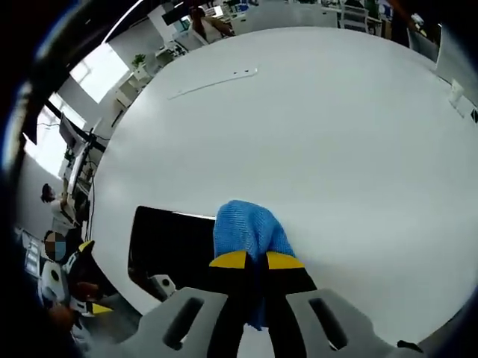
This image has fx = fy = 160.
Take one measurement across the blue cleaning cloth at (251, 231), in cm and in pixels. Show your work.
Real size ≈ 5.5 cm
Opposite edges: (214, 226), (286, 237)
Size in pixels = sqrt((286 - 214)^2 + (237 - 226)^2) = 73 px
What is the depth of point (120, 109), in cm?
290.6
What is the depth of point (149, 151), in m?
0.303
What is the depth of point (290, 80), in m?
0.266
